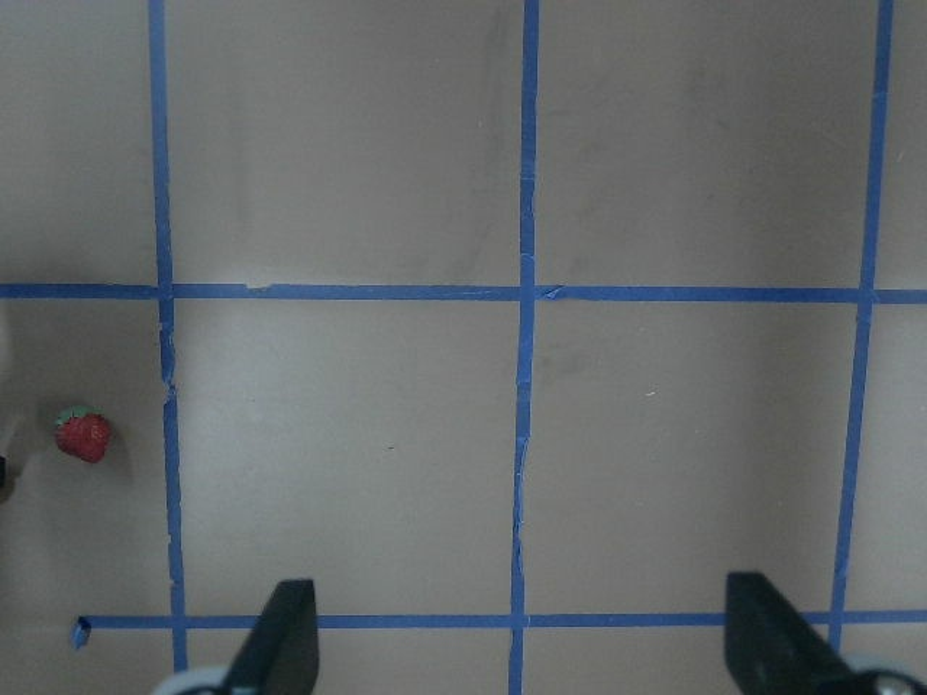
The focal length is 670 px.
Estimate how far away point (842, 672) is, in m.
0.110
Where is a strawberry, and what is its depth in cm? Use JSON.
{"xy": [81, 435], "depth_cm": 43.1}
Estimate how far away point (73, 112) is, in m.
0.432
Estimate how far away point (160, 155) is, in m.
0.437
